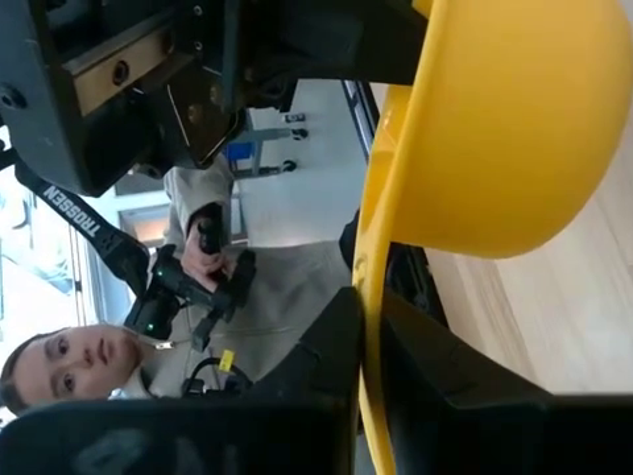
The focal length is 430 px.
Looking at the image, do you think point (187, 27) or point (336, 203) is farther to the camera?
point (336, 203)

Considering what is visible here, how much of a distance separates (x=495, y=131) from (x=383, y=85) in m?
0.350

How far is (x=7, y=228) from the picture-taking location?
10.885 ft

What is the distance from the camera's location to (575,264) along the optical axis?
0.748 feet

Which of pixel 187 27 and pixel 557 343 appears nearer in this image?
pixel 187 27

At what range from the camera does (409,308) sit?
0.091m

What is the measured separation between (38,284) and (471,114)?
394.0cm

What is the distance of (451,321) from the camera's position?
14.36 inches

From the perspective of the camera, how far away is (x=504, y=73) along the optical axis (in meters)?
0.079

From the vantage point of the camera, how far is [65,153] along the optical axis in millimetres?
108

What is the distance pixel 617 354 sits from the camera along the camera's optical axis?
212mm

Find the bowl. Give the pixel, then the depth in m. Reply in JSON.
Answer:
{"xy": [517, 119], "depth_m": 0.081}

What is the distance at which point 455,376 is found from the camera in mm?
62

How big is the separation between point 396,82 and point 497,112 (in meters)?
0.071

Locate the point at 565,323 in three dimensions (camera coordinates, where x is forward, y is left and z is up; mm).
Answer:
(243, -146, -51)

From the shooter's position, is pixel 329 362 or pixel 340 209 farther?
pixel 340 209

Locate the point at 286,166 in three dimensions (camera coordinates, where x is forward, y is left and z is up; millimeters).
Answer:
(3385, 231, 560)

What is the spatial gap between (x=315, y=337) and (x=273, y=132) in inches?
124.23
